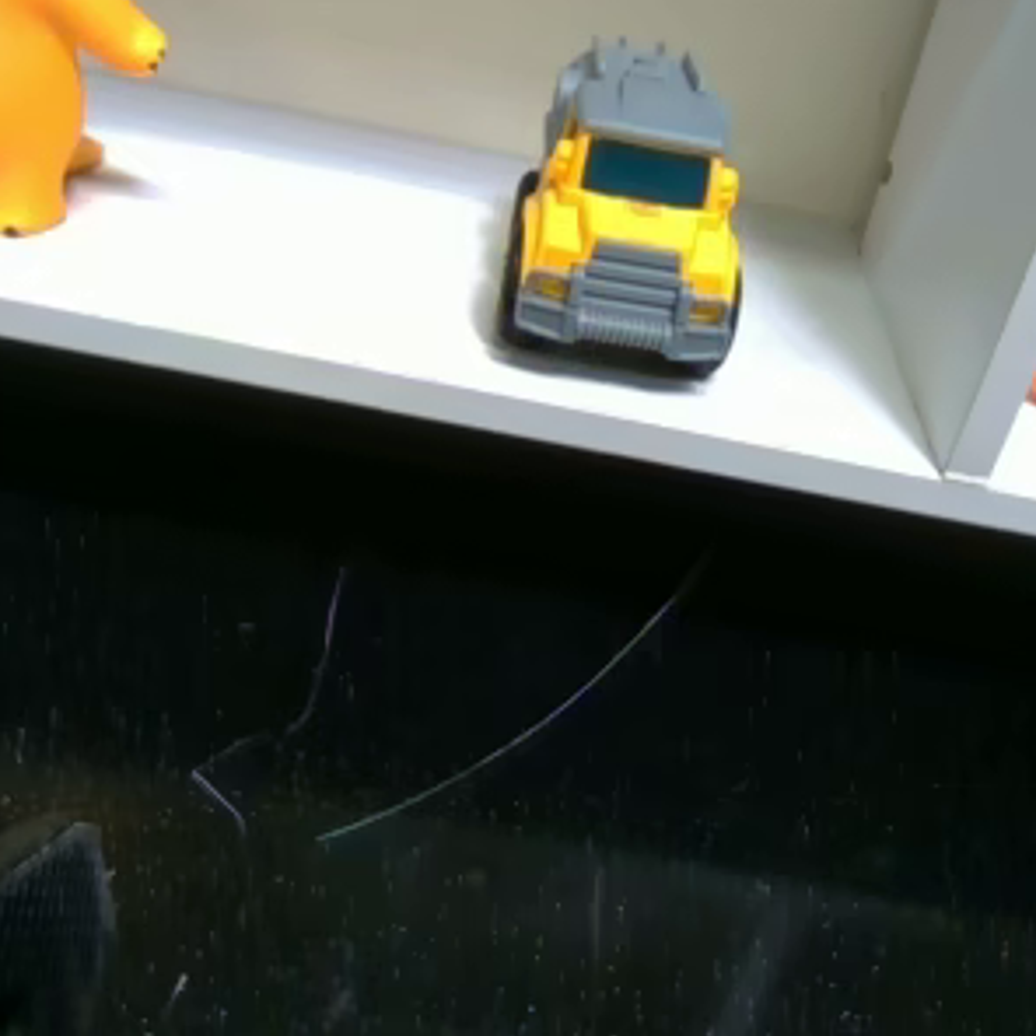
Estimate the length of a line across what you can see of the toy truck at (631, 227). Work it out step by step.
Actual span ≈ 8.3 cm
Edges: (611, 349), (662, 45)
Span in the image = √((662 − 611)² + (349 − 45)²) = 308 px
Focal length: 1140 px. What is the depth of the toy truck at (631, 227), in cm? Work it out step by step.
Distance from the camera = focal length × actual span / span in the image = 1140 × 8.3 / 308 = 30.7 cm
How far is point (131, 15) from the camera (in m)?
0.30
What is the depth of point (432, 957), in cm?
26.3
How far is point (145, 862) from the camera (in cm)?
27.0
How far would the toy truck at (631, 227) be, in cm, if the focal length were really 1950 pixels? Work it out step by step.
Distance from the camera = focal length × actual span / span in the image = 1950 × 8.3 / 308 = 52.5 cm
